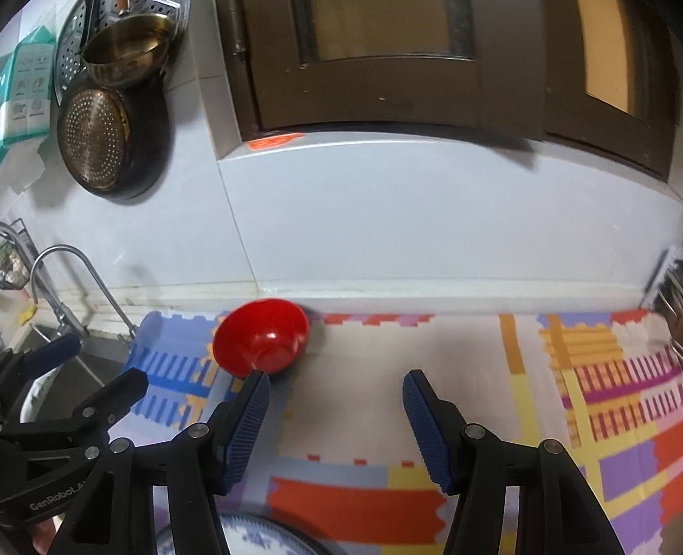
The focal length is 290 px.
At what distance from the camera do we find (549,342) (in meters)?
0.318

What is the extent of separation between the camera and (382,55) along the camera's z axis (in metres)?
0.216

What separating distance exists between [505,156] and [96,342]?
764mm

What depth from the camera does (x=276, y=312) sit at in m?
0.355

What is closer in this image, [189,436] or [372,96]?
[189,436]

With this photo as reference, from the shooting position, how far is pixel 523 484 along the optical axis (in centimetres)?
5.5

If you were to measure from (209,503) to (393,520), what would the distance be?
0.238 meters

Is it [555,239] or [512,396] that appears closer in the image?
[512,396]

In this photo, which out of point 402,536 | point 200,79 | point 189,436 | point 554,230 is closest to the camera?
point 189,436

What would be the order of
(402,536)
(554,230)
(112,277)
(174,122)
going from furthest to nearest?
(112,277), (554,230), (174,122), (402,536)

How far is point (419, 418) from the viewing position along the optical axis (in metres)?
0.091

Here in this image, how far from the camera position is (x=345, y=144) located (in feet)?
0.885

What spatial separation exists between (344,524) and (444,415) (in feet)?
0.711

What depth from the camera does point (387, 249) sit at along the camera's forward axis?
345 millimetres

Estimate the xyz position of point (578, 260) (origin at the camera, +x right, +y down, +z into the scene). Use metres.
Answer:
(0.345, -0.033, 0.309)

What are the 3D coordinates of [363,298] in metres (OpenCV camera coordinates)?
(0.029, 0.027, 0.380)

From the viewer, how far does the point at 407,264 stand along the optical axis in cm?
35.5

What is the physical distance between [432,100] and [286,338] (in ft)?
1.044

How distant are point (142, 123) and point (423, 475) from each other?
1.559 ft

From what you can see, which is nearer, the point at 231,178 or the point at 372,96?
the point at 372,96

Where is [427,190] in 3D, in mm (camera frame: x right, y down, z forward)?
(93, -95, 292)

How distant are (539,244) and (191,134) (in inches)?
17.53

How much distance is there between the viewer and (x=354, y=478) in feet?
0.754
